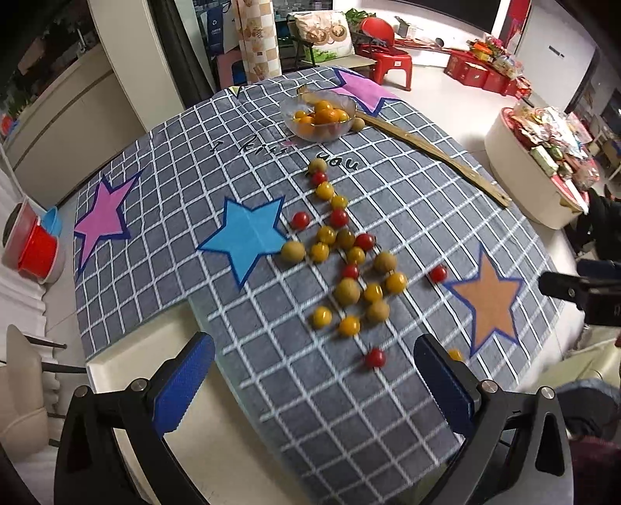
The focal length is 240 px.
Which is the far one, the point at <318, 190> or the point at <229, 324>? point at <318, 190>
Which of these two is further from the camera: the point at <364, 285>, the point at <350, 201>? point at <350, 201>
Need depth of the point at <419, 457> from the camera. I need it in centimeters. 18.3
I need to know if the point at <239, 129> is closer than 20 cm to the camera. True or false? false
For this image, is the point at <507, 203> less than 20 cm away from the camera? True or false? false
